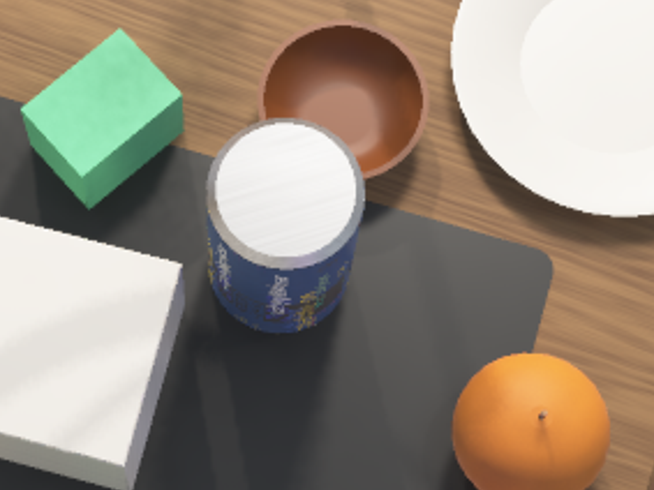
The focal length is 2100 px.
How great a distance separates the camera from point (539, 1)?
1023mm

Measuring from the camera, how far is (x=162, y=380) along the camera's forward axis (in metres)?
0.966

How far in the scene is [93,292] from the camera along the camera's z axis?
35.65 inches

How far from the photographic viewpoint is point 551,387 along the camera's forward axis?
913 millimetres

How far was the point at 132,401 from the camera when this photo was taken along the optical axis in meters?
0.893

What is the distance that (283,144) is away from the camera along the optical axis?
2.869 ft

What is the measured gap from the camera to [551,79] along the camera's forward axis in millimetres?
1014
